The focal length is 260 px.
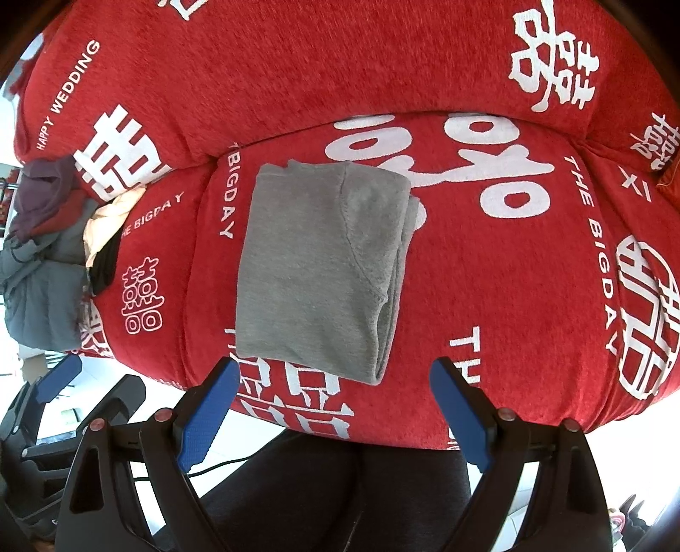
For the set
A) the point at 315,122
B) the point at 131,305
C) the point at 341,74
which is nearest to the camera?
the point at 341,74

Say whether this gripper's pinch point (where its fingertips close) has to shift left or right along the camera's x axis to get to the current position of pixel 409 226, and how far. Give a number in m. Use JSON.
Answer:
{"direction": "right", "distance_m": 0.092}

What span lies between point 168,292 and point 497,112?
70.5 centimetres

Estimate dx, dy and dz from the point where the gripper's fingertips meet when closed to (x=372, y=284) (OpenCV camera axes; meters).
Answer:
(0.042, -0.042, 0.155)

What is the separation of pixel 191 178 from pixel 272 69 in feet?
1.154

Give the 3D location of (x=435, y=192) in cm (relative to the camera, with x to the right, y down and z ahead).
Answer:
(14.0, -13.2, 32.4)

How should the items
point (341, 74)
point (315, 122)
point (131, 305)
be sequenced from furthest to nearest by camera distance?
1. point (131, 305)
2. point (315, 122)
3. point (341, 74)

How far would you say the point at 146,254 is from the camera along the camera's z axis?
20.00 inches

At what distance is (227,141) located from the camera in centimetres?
41.5

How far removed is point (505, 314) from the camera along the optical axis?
10.84 inches

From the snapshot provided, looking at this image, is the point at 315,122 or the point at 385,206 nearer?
the point at 385,206

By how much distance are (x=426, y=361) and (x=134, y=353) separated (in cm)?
66.6

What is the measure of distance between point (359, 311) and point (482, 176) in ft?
0.855

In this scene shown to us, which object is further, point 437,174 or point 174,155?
point 174,155

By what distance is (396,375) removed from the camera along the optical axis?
31.5 cm

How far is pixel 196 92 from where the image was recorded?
0.932 feet

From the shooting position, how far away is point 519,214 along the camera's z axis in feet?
0.925

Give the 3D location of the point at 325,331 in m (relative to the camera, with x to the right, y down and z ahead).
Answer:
(-0.010, 0.049, 0.301)

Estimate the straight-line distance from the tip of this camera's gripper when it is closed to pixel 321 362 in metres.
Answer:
0.184

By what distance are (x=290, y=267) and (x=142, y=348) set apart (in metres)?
0.480

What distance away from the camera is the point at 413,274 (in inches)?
12.53

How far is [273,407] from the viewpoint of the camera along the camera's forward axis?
0.386 metres

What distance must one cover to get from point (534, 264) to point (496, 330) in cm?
10.4

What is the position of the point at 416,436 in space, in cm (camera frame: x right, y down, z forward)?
(11.7, 20.9, 31.5)

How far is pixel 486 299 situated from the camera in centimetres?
28.6

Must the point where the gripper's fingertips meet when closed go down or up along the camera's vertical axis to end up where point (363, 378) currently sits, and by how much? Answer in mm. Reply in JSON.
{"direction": "down", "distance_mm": 64}

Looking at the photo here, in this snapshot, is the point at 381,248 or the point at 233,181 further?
the point at 233,181
